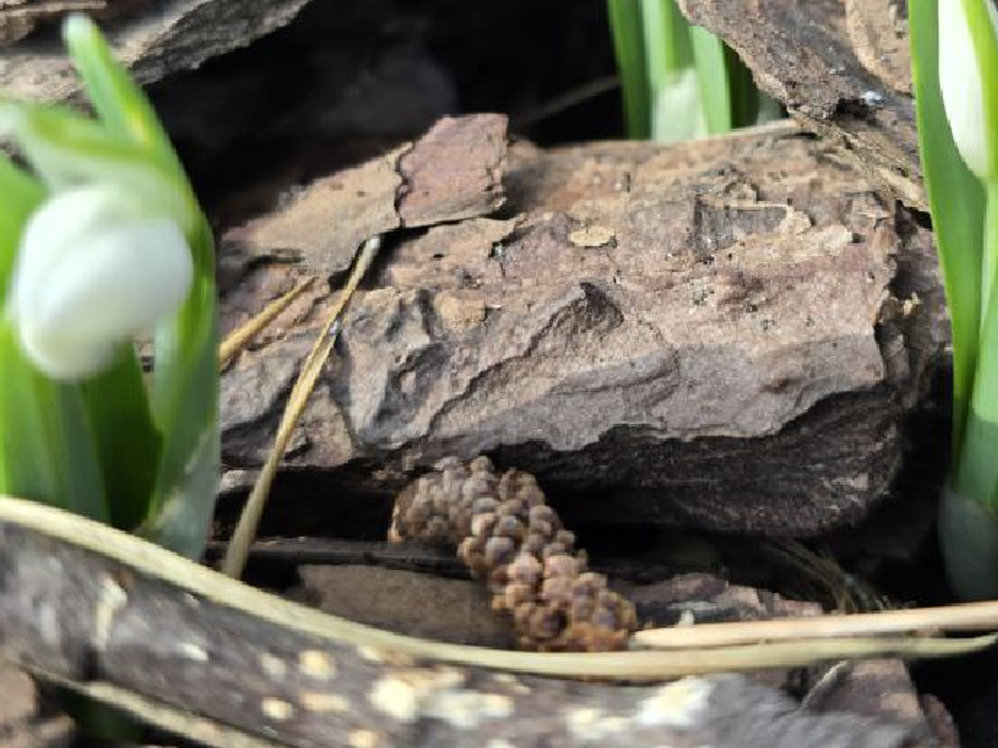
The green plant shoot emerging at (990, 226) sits 153 millimeters from the camera.
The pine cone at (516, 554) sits 153 millimeters from the camera.
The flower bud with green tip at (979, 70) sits 143 millimeters from the camera.
